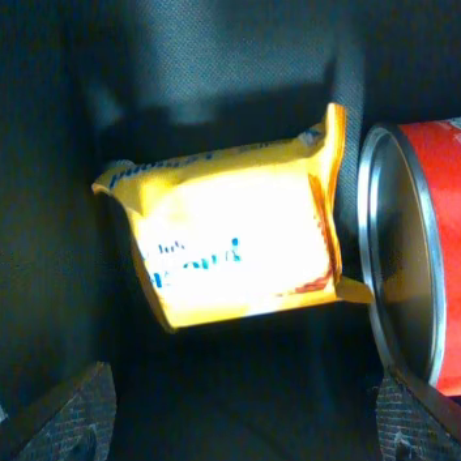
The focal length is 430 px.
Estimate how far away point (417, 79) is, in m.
0.12
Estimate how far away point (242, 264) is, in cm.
11.7
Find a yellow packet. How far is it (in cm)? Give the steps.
Position in the image: (230, 208)
Edges: (219, 150), (243, 316)
Size in pixels = sqrt((243 - 219)**2 + (316 - 150)**2) = 168 px
Physical size ~ 4.7 cm
Depth = focal length * physical size / size in pixels = 430 * 4.7 / 168 = 12.0 cm
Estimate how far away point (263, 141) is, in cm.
13.1
